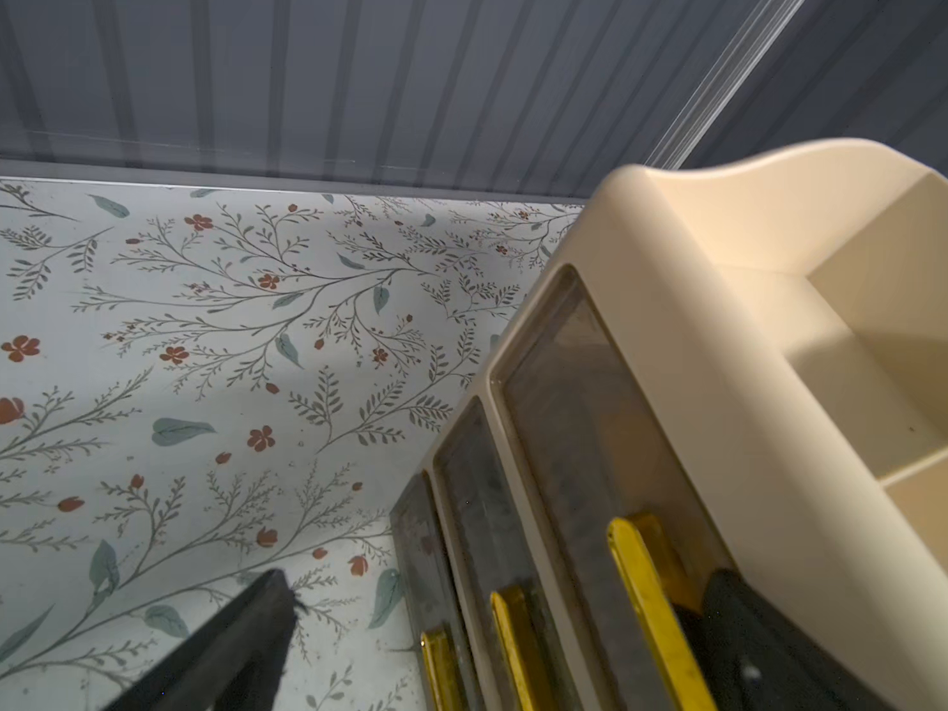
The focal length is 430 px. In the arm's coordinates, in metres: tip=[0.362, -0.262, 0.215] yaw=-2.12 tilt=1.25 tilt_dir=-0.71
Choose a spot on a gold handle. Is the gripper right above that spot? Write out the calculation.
Gold handle: pixel (657, 585)
Spot straight below the gripper: (338, 695)
Offset right in the picture ≈ 0.027 m
Offset up in the picture ≈ -0.001 m
Picture right, in the arm's axes = (cos(yaw), sin(yaw)) = (cos(-2.12), sin(-2.12)) = (-0.522, -0.853)
Picture up, in the arm's axes = (-sin(yaw), cos(yaw)) = (0.853, -0.522)
Move = offset right × picture right + offset up × picture up = 0.027 × (-0.522, -0.853) + (-0.001) × (0.853, -0.522) = (-0.015, -0.023) m
Target = tip + move = (0.362, -0.262) + (-0.015, -0.023) = (0.347, -0.285) m
Length of the move = √((-0.015)² + (-0.023)²) = 0.027 m
Lined up (within 0.02 m)? 0.027 ≥ 0.02, so no
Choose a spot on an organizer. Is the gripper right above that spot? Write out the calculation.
Organizer: pixel (789, 386)
Spot straight below the gripper: (338, 695)
Offset right in the picture ≈ 0.031 m
Offset up in the picture ≈ 0.022 m
Picture right, in the arm's axes = (cos(yaw), sin(yaw)) = (cos(-2.12), sin(-2.12)) = (-0.522, -0.853)
Picture up, in the arm's axes = (-sin(yaw), cos(yaw)) = (0.853, -0.522)
Move = offset right × picture right + offset up × picture up = 0.031 × (-0.522, -0.853) + 0.022 × (0.853, -0.522) = (0.003, -0.038) m
Target = tip + move = (0.362, -0.262) + (0.003, -0.038) = (0.365, -0.300) m
Length of the move = √(0.003² + (-0.038)²) = 0.038 m
Lined up (within 0.02 m)? 0.038 ≥ 0.02, so no
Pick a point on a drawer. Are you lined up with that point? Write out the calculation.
Drawer: pixel (448, 673)
Spot straight below the gripper: (338, 695)
Offset right in the picture ≈ 0.040 m
Offset up in the picture ≈ 0.004 m
Picture right, in the arm's axes = (cos(yaw), sin(yaw)) = (cos(-2.12), sin(-2.12)) = (-0.522, -0.853)
Picture up, in the arm's axes = (-sin(yaw), cos(yaw)) = (0.853, -0.522)
Move = offset right × picture right + offset up × picture up = 0.040 × (-0.522, -0.853) + 0.004 × (0.853, -0.522) = (-0.017, -0.036) m
Target = tip + move = (0.362, -0.262) + (-0.017, -0.036) = (0.345, -0.298) m
Length of the move = √((-0.017)² + (-0.036)²) = 0.040 m
Lined up (within 0.02 m)? 0.040 ≥ 0.02, so no
